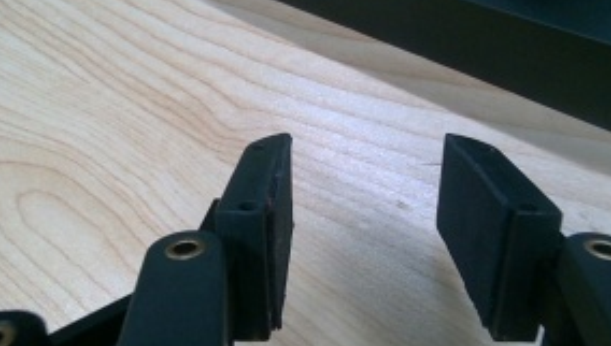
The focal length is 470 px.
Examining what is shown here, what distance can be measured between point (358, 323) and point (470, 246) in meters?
0.041

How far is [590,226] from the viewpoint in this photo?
112mm

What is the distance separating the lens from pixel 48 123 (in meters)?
0.170

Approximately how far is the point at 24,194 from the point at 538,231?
15.3cm

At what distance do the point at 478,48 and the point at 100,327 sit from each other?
114 millimetres

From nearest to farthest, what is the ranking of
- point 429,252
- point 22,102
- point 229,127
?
point 429,252
point 229,127
point 22,102

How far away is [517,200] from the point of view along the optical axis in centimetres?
7.1

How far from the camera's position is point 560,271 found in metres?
0.068

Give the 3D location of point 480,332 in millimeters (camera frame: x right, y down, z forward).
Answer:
(40, 37, 107)

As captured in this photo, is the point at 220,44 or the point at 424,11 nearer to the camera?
the point at 424,11

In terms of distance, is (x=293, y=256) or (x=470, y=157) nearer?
(x=470, y=157)

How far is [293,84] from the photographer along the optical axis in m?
0.155

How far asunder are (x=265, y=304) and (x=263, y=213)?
0.049 feet

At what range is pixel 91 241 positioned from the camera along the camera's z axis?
141mm

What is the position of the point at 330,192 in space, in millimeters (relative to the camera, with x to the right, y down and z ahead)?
(7, 5, 132)

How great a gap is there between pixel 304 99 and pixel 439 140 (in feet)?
0.148

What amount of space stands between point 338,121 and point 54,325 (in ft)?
0.320

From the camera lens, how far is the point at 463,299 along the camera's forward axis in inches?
4.37

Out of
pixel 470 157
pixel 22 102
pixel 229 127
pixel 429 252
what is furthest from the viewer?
pixel 22 102

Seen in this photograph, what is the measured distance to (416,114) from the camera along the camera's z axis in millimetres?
139

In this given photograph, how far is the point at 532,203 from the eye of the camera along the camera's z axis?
7.1 centimetres

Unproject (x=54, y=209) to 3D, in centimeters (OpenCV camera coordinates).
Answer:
(-7.8, 1.1, 15.0)

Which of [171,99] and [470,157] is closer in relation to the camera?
[470,157]
